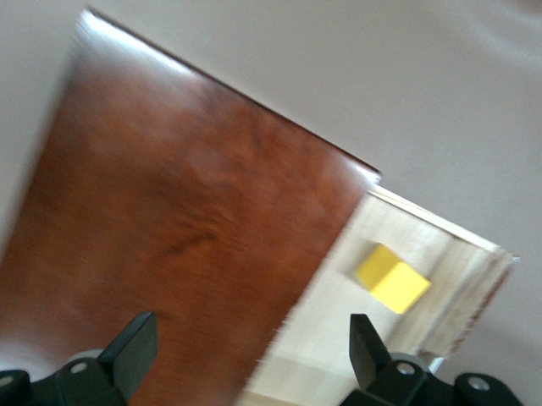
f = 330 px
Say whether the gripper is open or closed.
Open
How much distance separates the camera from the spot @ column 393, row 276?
About 0.352 meters.
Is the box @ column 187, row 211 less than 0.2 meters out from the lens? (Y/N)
N.
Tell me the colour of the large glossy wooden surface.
The large glossy wooden surface is reddish-brown.
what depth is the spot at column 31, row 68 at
About 0.448 meters.
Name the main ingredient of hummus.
Chickpeas
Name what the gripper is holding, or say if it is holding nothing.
Nothing
